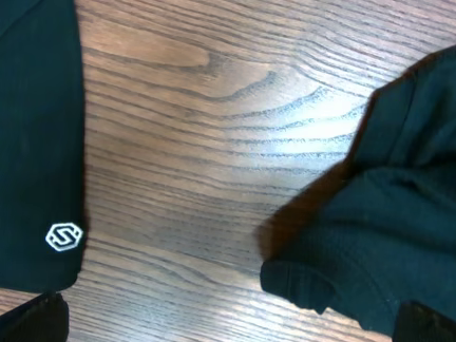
From the wrist camera view, is the white logo on the gripper's left side?
1. No
2. Yes
2
From the wrist camera view, is the black fabric seen at (17, 194) on the gripper's left side?
1. Yes
2. No
1
After going 6.9 cm forward, am I still short of the white logo?
1. No
2. Yes
2
